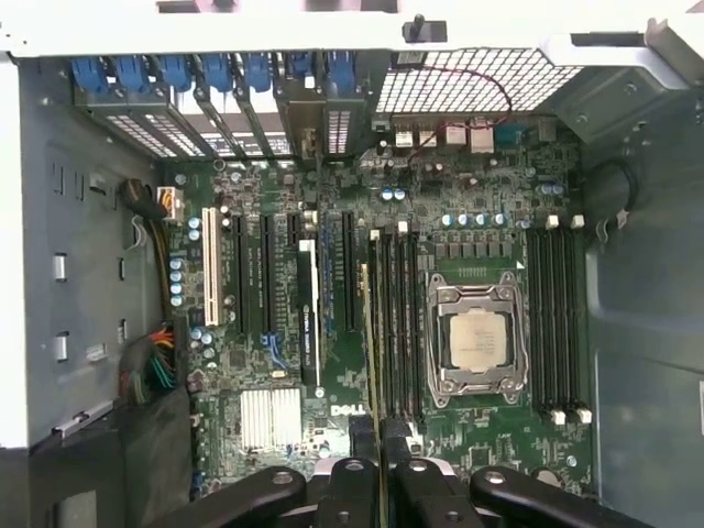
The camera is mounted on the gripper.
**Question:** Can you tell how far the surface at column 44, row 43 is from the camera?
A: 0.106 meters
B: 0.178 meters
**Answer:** B

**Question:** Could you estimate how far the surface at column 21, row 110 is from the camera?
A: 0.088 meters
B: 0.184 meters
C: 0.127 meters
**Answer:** B

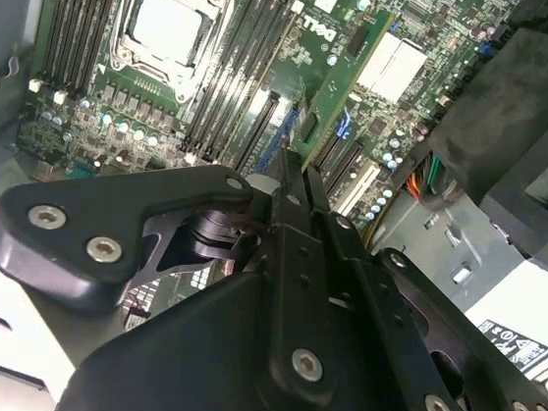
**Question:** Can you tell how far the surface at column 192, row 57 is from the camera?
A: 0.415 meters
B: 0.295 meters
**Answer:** B

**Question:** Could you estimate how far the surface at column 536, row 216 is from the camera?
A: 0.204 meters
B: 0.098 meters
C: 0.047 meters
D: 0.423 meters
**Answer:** A

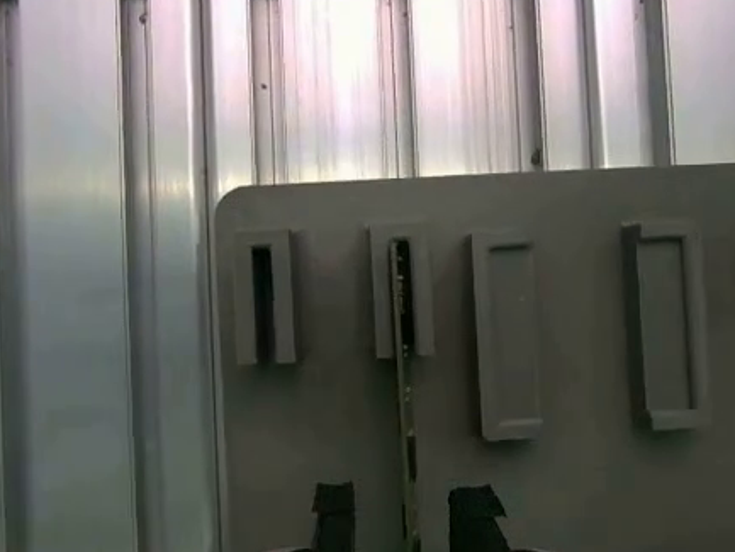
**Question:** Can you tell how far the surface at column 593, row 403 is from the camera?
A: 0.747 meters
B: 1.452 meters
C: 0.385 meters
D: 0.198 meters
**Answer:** D

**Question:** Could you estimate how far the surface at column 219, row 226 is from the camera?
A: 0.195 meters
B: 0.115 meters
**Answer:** A

